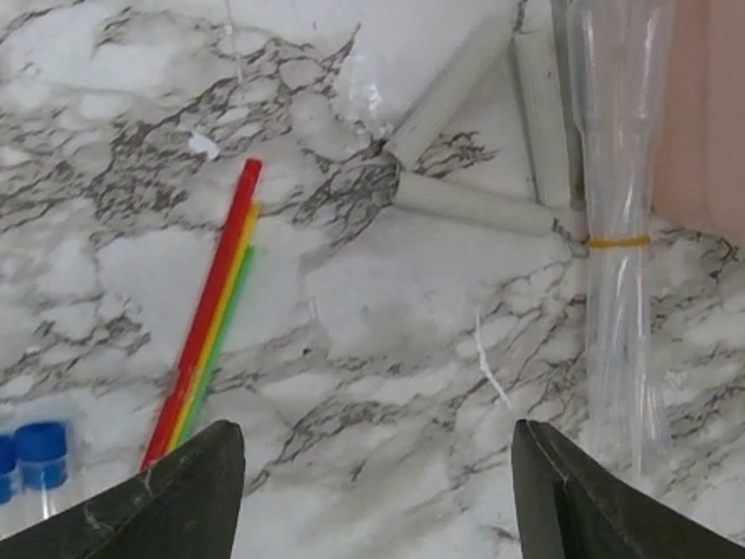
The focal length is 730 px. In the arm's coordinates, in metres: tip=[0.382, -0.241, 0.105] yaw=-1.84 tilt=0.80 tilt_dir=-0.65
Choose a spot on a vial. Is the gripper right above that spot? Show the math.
Vial: pixel (41, 438)
Where the gripper would land: (291, 369)
Error right in the picture ≈ -0.071 m
Error up in the picture ≈ -0.013 m
Picture right, in the arm's axes = (cos(yaw), sin(yaw)) = (cos(-1.84), sin(-1.84)) = (-0.266, -0.964)
Picture up, in the arm's axes = (-sin(yaw), cos(yaw)) = (0.964, -0.266)
Move = error right · picture right + error up · picture up = -0.071 · (-0.266, -0.964) + (-0.013) · (0.964, -0.266) = (0.006, 0.072) m
New position = tip + move = (0.382, -0.241) + (0.006, 0.072) = (0.388, -0.169) m
Length of the move = √(0.006² + 0.072²) = 0.072 m
Lined up (within 0.02 m)? 0.072 ≥ 0.02, so no
